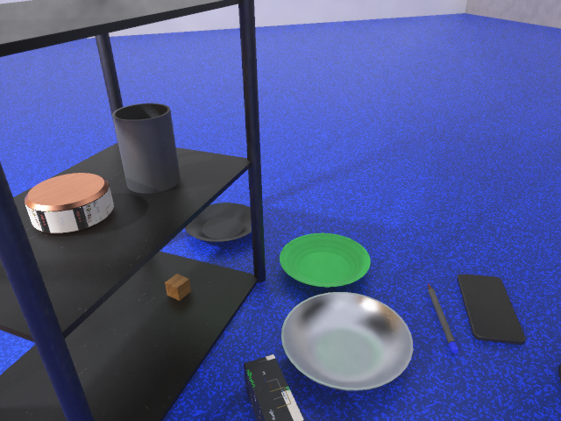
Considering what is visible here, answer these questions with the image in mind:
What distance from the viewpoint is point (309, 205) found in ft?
3.10

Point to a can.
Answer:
(69, 203)

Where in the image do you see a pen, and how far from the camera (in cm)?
(443,320), 63.3 cm

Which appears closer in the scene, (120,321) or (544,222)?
(120,321)

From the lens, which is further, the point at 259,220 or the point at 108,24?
the point at 259,220

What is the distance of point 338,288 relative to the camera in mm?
712

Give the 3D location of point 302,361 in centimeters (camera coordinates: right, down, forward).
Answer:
(2.9, 19.4, 56.9)

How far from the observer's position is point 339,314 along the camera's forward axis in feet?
2.11

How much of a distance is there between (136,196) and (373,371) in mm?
368

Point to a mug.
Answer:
(147,146)

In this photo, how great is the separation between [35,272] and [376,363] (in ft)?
1.41

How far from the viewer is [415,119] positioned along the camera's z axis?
4.628 ft

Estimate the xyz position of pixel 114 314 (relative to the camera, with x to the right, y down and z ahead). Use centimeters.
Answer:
(-24.6, 15.4, 65.8)

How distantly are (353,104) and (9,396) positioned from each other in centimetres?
131.8

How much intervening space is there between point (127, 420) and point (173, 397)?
0.180 feet

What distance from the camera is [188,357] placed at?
586 mm

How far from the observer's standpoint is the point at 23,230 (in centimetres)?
28.5

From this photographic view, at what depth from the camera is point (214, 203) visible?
0.92 m

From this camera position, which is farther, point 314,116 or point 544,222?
point 314,116

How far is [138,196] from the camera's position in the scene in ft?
1.76

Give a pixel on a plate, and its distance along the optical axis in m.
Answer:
[324, 260], 0.770 m
